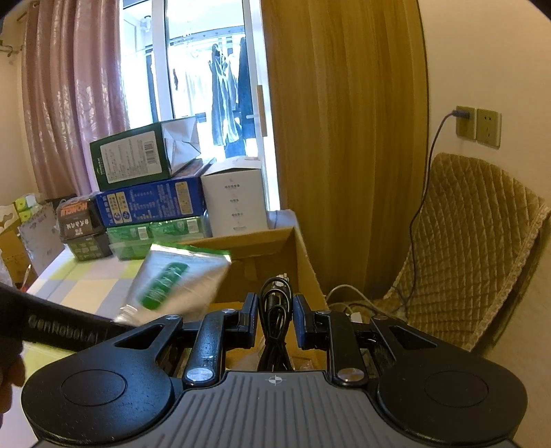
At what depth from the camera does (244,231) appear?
595 mm

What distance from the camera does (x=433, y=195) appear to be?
0.63m

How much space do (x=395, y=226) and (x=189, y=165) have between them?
694mm

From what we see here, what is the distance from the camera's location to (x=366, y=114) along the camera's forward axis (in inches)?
25.71

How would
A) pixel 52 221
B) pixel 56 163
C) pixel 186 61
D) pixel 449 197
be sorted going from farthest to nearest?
pixel 186 61 > pixel 56 163 > pixel 52 221 > pixel 449 197

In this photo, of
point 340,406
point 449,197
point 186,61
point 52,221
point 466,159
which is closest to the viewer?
point 340,406

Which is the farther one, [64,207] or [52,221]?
[52,221]

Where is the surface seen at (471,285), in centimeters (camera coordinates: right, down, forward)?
(47.1, 11.0, 47.6)

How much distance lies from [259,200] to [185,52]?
2.02 metres

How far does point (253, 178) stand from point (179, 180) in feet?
0.53

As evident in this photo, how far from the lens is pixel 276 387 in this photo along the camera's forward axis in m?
0.05

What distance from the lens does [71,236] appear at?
0.56 m

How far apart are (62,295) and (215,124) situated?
1870 millimetres

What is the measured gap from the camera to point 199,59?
68.41 inches

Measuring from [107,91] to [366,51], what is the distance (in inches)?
58.97

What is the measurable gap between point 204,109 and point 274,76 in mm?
1539

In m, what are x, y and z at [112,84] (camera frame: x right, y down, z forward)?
(-1.002, -0.963, 1.158)

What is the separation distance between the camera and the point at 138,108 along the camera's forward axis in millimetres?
1476

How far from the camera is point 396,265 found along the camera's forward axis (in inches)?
36.27

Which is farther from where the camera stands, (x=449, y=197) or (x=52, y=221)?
(x=52, y=221)

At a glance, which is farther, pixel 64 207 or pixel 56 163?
pixel 56 163

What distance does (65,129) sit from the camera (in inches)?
47.89

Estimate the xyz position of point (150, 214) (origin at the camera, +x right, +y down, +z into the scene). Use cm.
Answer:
(-28.6, -5.8, 55.1)
